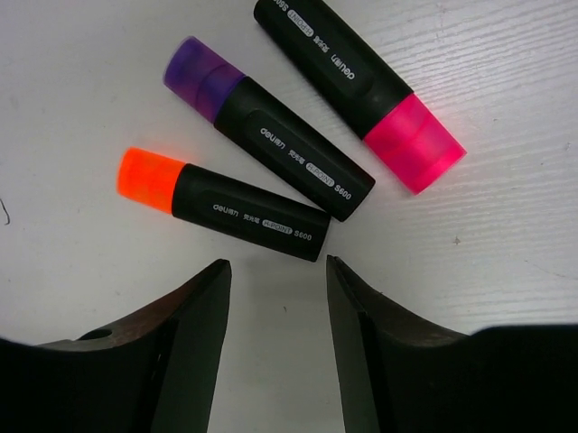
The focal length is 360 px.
Q1. Looking at this photo, what's the depth of the pink highlighter, in centimeters? Return JSON.
A1. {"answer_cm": 13.8}

Q2. Does the TCP fall short of the orange cap after 2 centimeters along its heading? Return JSON.
A2. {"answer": true}

Q3. How should I move, left or right, to get my gripper in line with the pink highlighter? Return JSON.
A3. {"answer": "right"}

Q4. How far must the arm move sideways so the gripper is aligned with the orange cap, in centimeters? Return JSON. Positive means right.
A4. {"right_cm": -6.2}

